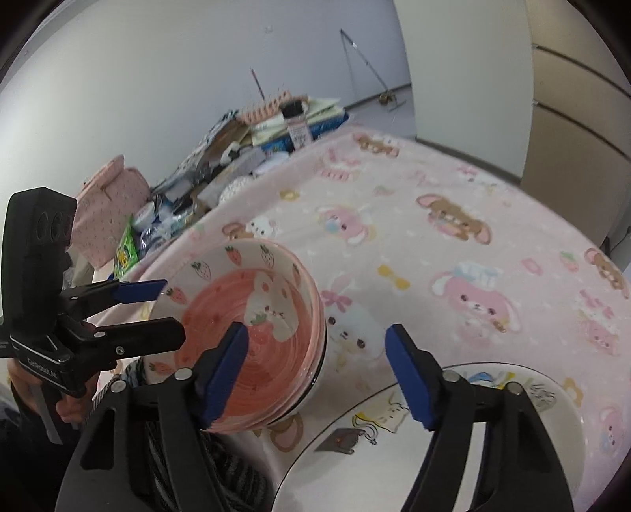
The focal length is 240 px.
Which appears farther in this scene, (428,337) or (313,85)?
(313,85)

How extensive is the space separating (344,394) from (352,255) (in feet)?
0.440

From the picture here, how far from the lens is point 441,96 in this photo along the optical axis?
119.8cm

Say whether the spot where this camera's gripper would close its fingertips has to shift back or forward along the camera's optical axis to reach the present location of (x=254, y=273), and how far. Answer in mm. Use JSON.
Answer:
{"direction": "forward", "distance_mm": 44}

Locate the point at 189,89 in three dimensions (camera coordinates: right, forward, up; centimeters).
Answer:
(-109.0, 148.7, 150.6)

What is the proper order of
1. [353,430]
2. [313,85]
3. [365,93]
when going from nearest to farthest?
[353,430] → [313,85] → [365,93]

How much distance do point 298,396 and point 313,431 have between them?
7.9 cm

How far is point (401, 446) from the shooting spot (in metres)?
0.114

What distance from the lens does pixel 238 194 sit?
31.7 cm

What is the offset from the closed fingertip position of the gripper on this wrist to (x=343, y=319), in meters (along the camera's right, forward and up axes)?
(0.024, 0.074, -0.012)

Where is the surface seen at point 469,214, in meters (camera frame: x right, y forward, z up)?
(0.176, 0.232, 0.055)

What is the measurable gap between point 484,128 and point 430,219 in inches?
60.83

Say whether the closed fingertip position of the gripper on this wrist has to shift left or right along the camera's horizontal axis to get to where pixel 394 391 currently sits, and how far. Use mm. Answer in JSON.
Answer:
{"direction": "right", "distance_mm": 43}

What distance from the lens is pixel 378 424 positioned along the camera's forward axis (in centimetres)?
11.5

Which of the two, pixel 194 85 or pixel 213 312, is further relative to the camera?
pixel 194 85

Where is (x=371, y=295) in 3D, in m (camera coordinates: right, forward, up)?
(0.050, 0.210, -0.029)

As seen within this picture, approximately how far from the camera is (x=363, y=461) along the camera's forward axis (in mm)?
110

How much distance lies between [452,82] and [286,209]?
1606 mm

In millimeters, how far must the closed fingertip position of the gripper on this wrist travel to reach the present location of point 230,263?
83

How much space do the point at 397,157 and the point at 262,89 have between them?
2247 millimetres

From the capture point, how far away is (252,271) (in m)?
0.172

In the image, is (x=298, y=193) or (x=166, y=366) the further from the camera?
(x=298, y=193)

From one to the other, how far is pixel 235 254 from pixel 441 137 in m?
1.889

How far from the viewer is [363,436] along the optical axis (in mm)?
113

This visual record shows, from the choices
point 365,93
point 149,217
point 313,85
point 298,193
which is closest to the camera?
point 298,193

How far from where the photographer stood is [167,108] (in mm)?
1480

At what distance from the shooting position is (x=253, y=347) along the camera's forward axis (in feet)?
0.545
